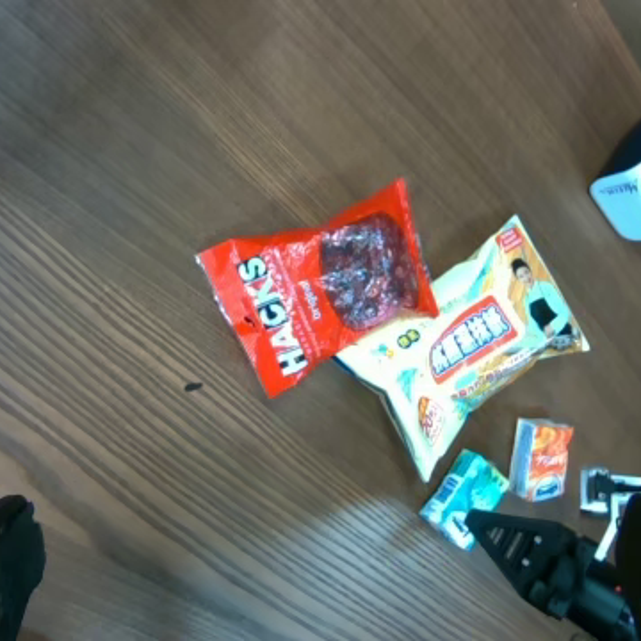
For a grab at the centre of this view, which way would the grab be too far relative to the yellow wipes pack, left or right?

left

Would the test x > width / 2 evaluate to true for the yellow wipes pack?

yes

